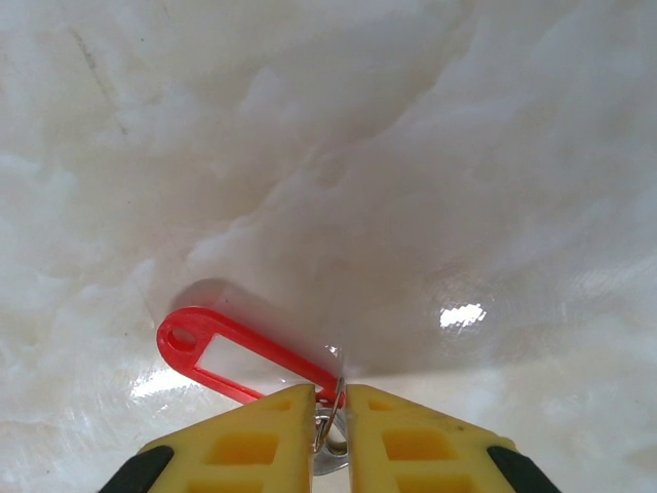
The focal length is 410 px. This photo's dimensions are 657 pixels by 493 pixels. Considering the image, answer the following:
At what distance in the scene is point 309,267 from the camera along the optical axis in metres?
0.094

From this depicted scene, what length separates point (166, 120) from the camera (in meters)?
0.084

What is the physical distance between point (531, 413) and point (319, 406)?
0.181 ft

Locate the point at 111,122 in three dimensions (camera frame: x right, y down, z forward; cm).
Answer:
(-4.6, -2.7, 8.5)

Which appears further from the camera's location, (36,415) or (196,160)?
(36,415)

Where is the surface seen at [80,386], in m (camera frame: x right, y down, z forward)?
(-0.066, 0.036, 0.106)

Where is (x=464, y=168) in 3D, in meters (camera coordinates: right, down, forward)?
(0.029, -0.017, 0.086)

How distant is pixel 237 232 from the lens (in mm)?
91

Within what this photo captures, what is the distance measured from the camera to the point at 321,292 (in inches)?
3.75

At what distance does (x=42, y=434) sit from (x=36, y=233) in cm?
6.0

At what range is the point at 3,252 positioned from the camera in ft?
0.311

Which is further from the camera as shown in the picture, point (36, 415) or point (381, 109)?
point (36, 415)

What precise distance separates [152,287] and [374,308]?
0.175ft

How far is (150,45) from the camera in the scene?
8.0 cm

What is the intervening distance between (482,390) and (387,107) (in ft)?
0.241

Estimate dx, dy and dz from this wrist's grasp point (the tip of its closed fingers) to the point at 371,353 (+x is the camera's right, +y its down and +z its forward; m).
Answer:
(0.010, -0.010, 0.007)

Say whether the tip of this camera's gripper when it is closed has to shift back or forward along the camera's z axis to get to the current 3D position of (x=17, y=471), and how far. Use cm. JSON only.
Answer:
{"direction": "forward", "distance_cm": 2.3}

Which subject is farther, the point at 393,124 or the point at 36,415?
the point at 36,415

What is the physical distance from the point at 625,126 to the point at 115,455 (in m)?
0.150

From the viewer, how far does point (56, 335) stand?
101 millimetres

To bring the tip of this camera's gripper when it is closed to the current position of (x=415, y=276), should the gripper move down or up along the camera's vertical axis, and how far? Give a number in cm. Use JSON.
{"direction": "up", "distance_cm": 2.9}

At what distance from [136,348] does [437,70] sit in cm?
9.6

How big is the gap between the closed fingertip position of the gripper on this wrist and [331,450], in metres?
0.024

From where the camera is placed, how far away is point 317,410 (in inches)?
4.08

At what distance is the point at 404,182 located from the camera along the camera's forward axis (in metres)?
0.087
